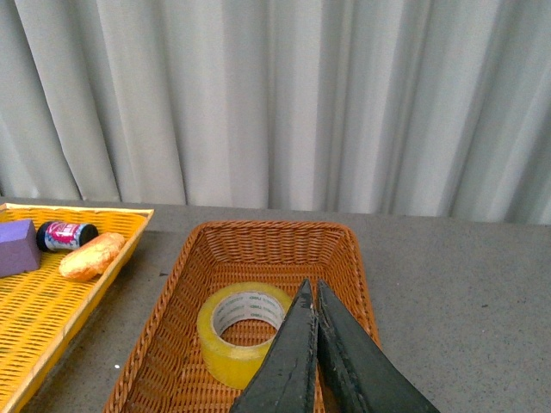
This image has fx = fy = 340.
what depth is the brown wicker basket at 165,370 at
35cm

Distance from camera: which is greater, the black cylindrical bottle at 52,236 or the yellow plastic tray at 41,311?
The black cylindrical bottle

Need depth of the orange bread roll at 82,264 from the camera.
47cm

